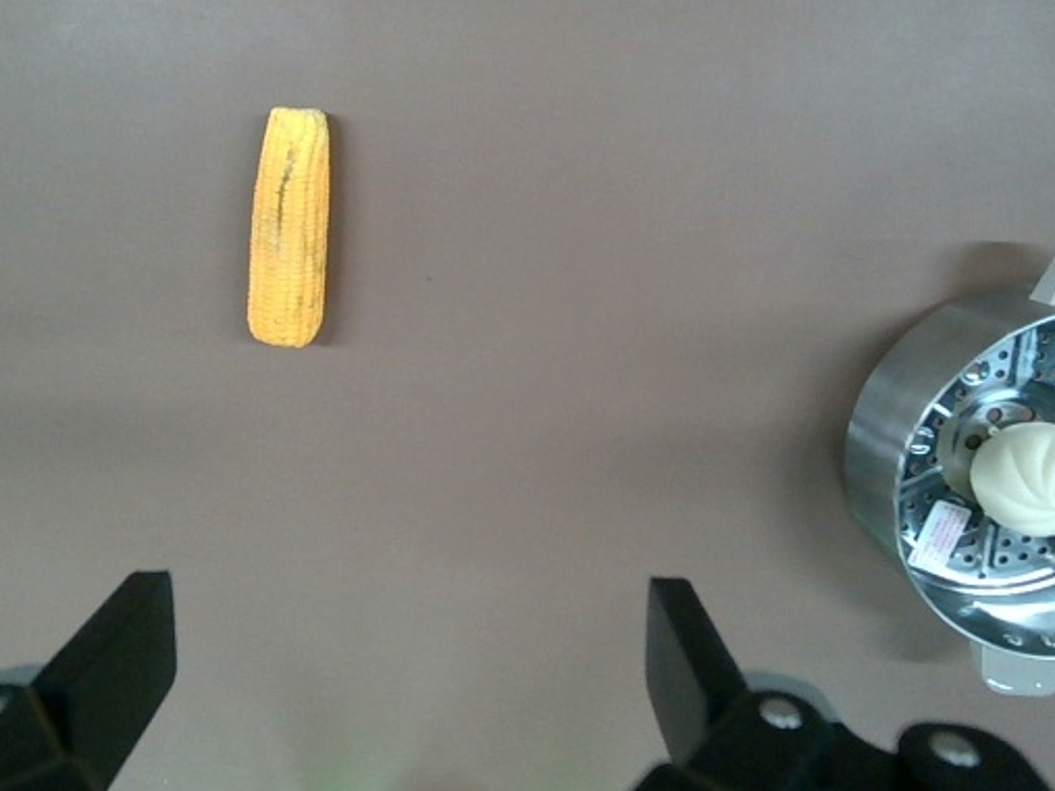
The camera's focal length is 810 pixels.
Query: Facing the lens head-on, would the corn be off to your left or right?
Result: right
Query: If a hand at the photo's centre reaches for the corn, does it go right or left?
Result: left
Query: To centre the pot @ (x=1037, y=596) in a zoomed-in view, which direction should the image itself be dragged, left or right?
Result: left
